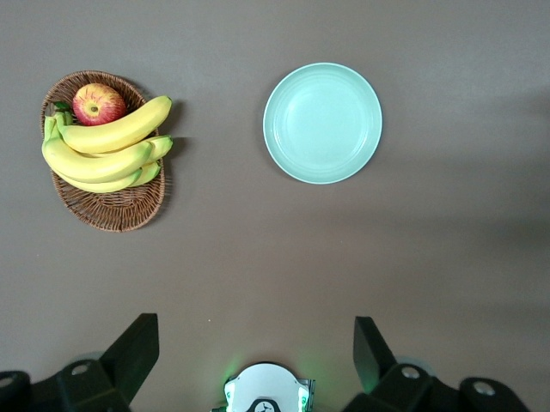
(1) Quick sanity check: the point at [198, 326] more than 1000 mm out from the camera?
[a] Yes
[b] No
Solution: [b] No
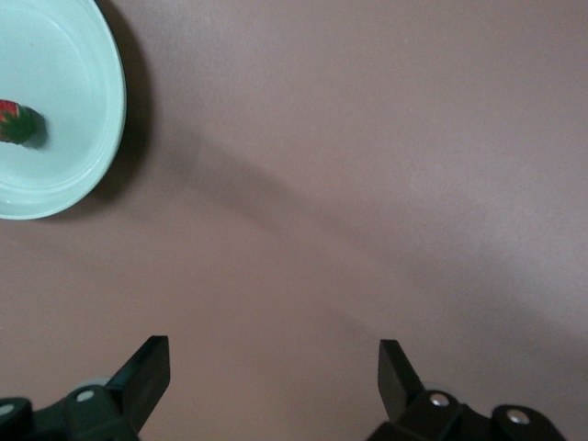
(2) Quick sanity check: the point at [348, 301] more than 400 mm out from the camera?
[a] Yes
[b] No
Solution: [b] No
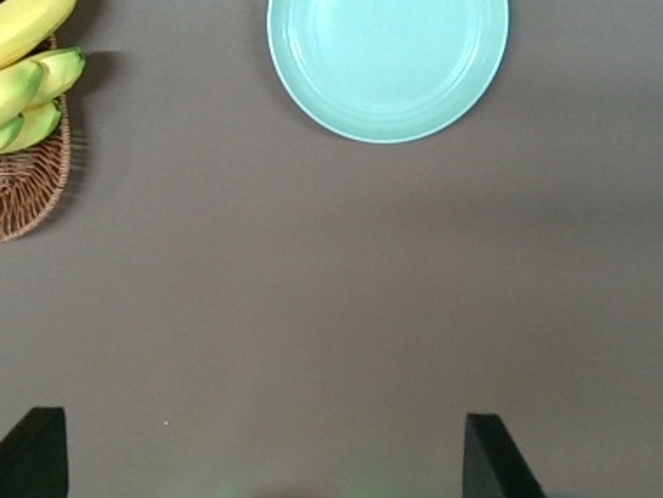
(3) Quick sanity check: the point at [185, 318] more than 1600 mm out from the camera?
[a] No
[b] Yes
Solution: [a] No
